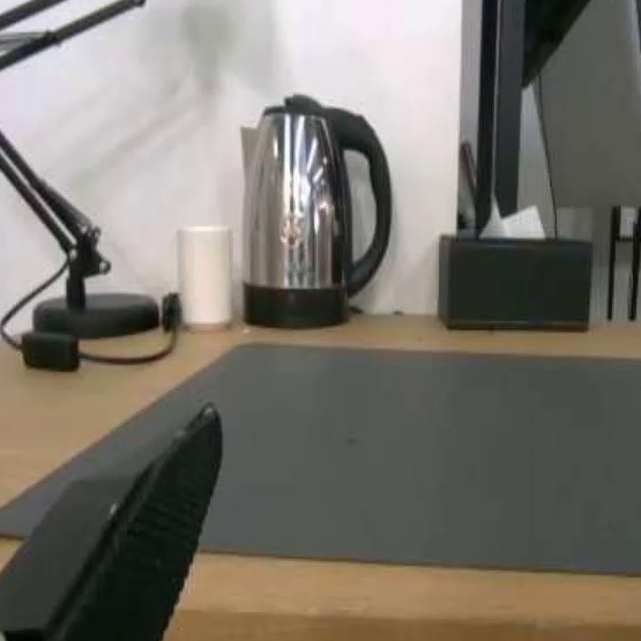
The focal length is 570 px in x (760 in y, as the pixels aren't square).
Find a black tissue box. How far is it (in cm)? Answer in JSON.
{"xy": [498, 284], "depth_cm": 76.5}
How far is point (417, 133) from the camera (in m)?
0.851
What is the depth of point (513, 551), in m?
0.255
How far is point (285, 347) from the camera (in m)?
0.644
